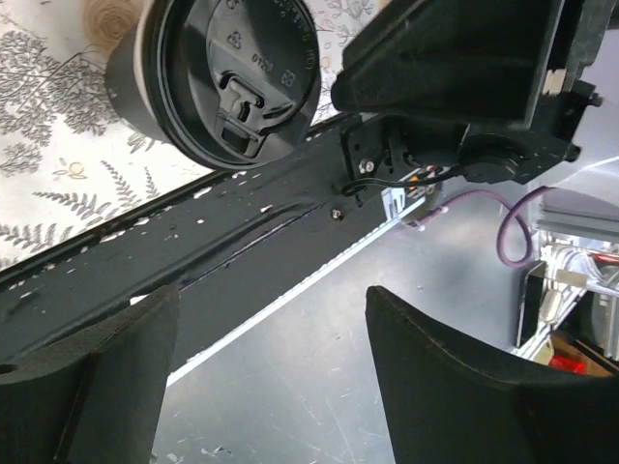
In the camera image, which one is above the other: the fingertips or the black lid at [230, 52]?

In the camera image, the black lid at [230, 52] is above the fingertips.

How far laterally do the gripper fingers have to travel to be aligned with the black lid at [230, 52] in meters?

Estimate: 0.018 meters to the left.

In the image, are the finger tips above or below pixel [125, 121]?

The finger tips appear below pixel [125, 121] in the image.

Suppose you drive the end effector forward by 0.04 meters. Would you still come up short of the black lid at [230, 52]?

yep

